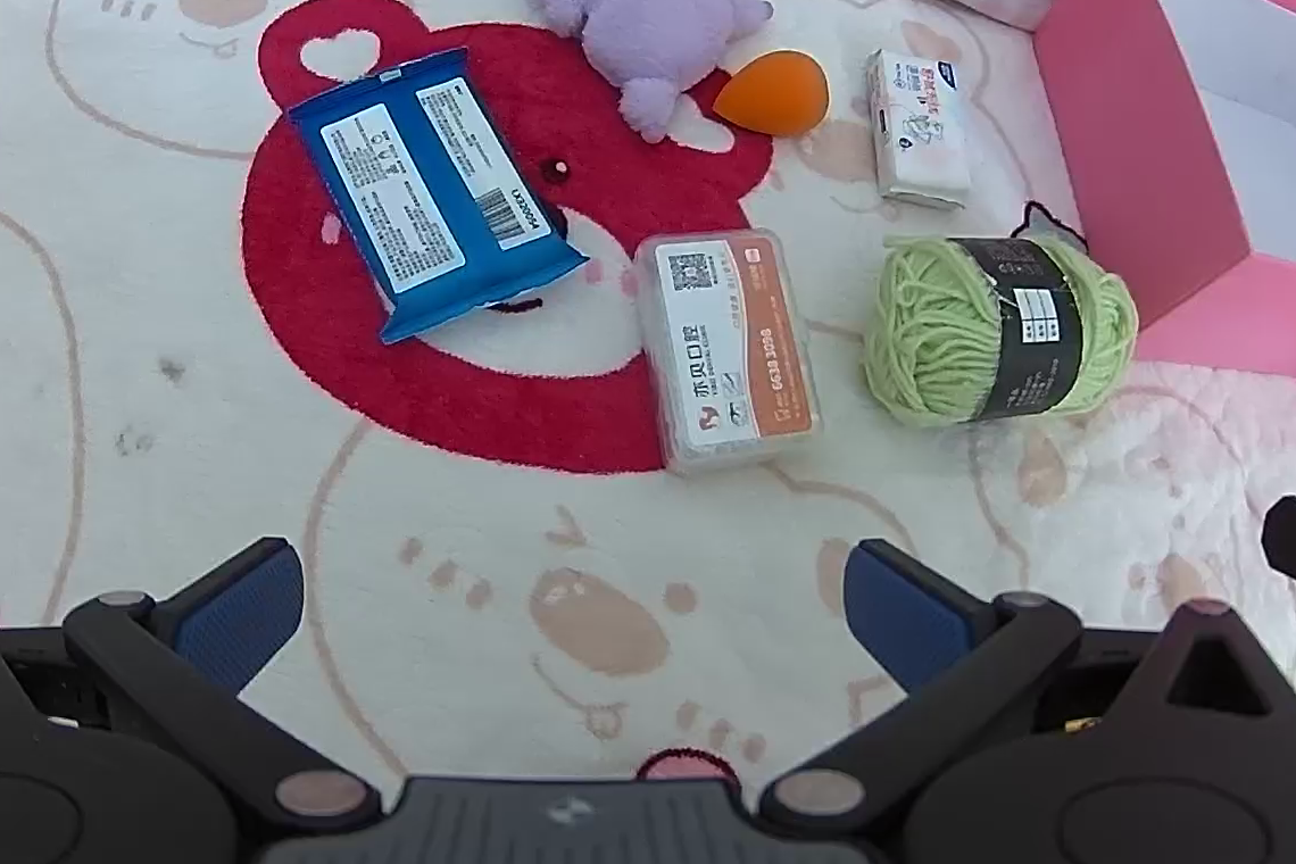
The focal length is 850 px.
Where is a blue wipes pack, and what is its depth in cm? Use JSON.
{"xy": [433, 189], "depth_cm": 33.7}
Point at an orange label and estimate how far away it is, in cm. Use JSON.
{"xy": [725, 348], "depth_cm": 31.4}
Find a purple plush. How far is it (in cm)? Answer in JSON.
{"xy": [649, 24], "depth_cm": 36.0}
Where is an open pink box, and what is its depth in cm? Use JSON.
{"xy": [1240, 285], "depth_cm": 27.4}
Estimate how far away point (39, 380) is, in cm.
30.7
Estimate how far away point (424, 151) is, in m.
0.345
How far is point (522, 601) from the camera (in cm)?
29.4
